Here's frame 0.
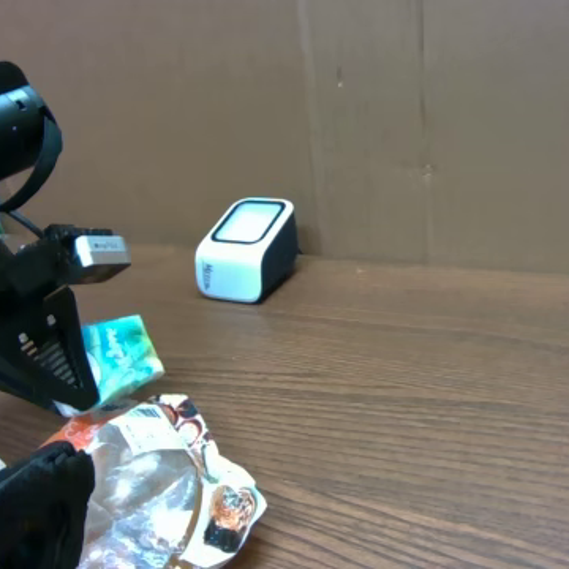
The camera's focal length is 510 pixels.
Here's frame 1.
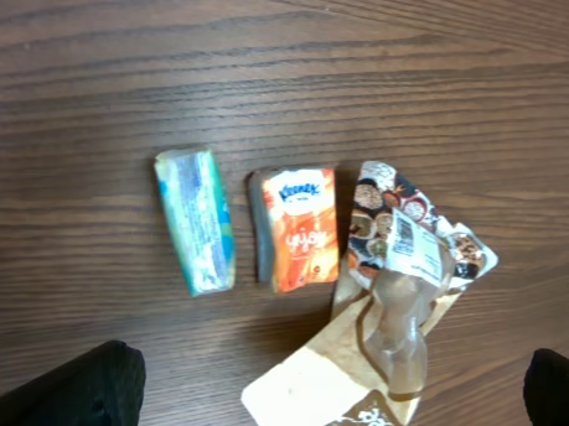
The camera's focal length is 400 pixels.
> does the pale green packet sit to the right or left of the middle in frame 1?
Left
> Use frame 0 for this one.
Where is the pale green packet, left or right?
Left
